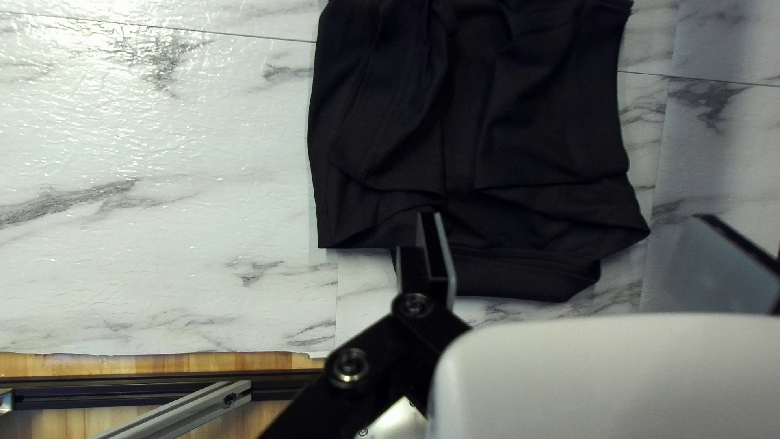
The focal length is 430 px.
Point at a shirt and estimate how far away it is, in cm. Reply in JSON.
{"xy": [504, 272], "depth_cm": 37.4}
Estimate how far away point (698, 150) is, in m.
0.42
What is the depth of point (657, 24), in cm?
39.9
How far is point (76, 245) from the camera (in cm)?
35.2
